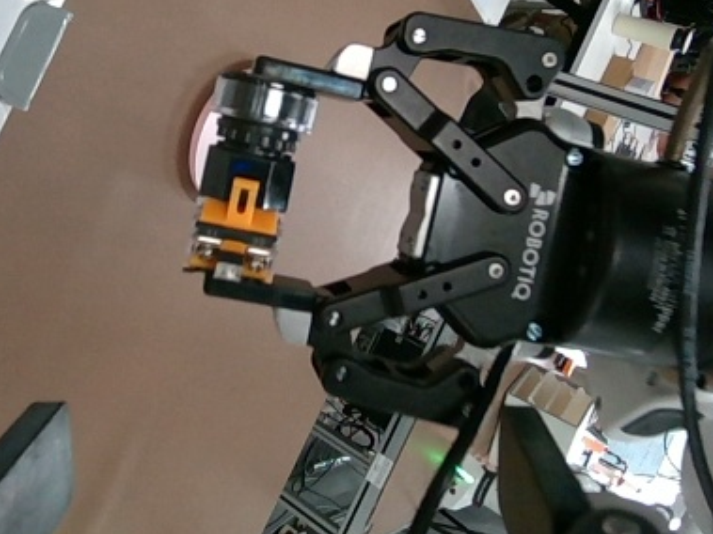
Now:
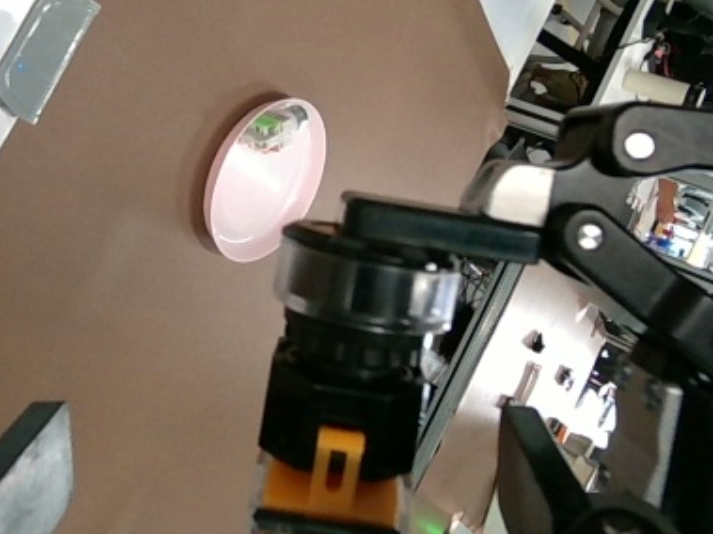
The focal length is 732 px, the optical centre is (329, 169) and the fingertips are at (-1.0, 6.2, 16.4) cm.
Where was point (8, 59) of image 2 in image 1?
[1, 62]
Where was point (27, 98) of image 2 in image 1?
[19, 91]
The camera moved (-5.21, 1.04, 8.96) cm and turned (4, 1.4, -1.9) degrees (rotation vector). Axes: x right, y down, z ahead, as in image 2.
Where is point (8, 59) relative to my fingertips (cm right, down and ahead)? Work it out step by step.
Match in image 1: (1, 62)
Lens distortion: small
Corrected for the turn = (1, 62) rotated by (-4, -1.4, 1.9) degrees = (-15, 102)
Disparity in y = 102 − 59 = 43 px
Pixels from centre = 102 − 169 = -67 px
Depth = (focal length × move down − pixels from centre × move ahead) ÷ disparity = (732 × 1.04 − (-67) × 8.96) ÷ 43 = (761.28 − (-600.32)) ÷ 43 = 1361.6 ÷ 43 = 31.7 cm
Right of the camera ≈ -14.0 cm
Down from the camera ≈ -4.8 cm
Offset = (right, down, depth) − fingertips = (-14.0, -4.8, 31.7) − (-1.0, 6.2, 16.4) = (-13.0, -11.0, 15.3) cm
Would closing now pinch that exact spot? no
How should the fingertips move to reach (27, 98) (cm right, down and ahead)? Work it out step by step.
Match in image 1: (19, 91)
Lens distortion: small
Corrected for the turn = (19, 91) rotated by (-4, -1.4, 1.9) degrees = (1, 131)
Disparity in y = 131 − 98 = 33 px
Pixels from centre = 131 − 169 = -38 px
Depth = (focal length × move down − pixels from centre × move ahead) ÷ disparity = (732 × 1.04 − (-38) × 8.96) ÷ 33 = (761.28 − (-340.48)) ÷ 33 = 1101.76 ÷ 33 = 33.4 cm
Right of the camera = (x − centre x) × depth ÷ focal length = (27 − 329) × 33.4 ÷ 732 = -13.8 cm
Down from the camera = (y − centre y) × depth ÷ focal length = (98 − 169) × 33.4 ÷ 732 = -3.2 cm
Offset = (right, down, depth) − fingertips = (-13.8, -3.2, 33.4) − (-1.0, 6.2, 16.4) = (-12.8, -9.4, 17.0) cm
Would closing now pinch that exact spot? no
